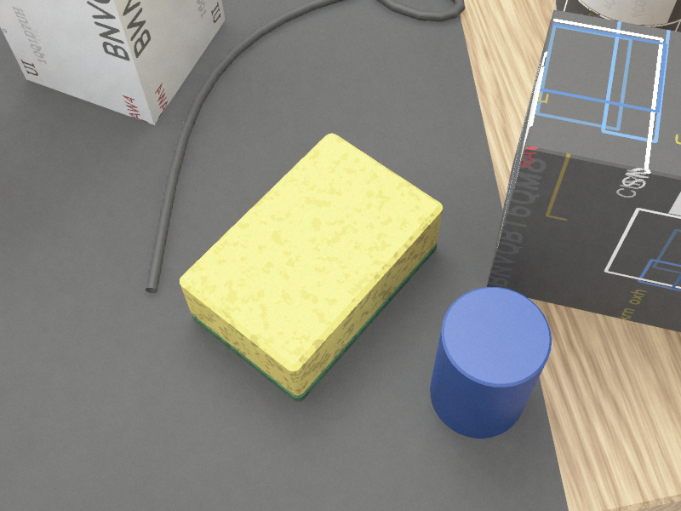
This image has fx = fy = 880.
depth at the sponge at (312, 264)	33.8 centimeters
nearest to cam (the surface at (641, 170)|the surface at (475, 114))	the surface at (641, 170)
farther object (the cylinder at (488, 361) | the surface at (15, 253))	the surface at (15, 253)
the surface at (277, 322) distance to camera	32.6 centimeters
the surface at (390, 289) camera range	35.7 centimeters
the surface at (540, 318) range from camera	30.1 centimeters
